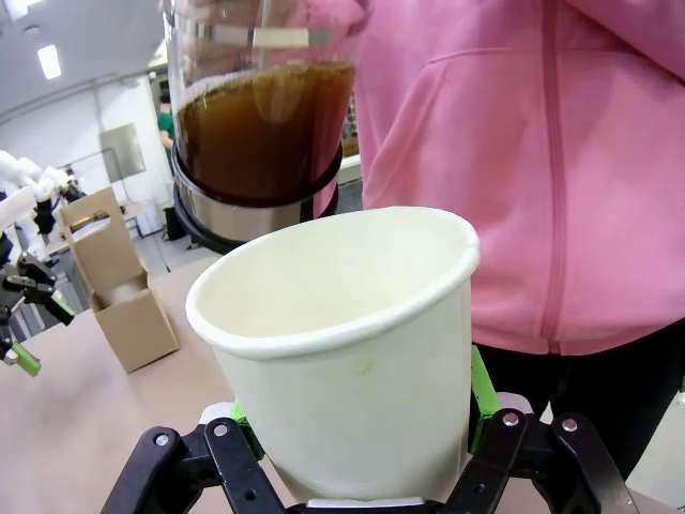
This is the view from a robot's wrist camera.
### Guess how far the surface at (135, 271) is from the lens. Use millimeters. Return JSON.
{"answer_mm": 511}

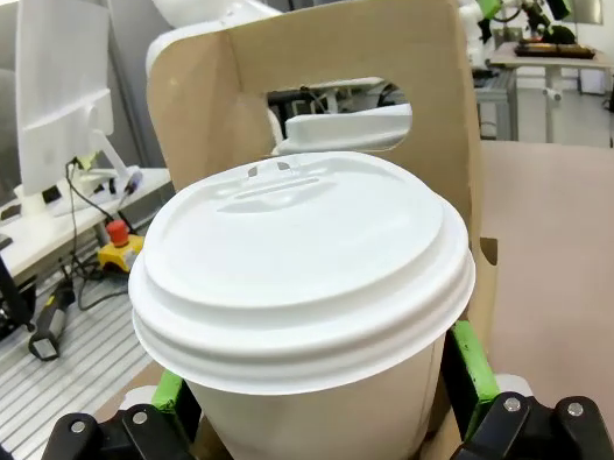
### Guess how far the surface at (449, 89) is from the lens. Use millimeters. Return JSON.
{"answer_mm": 121}

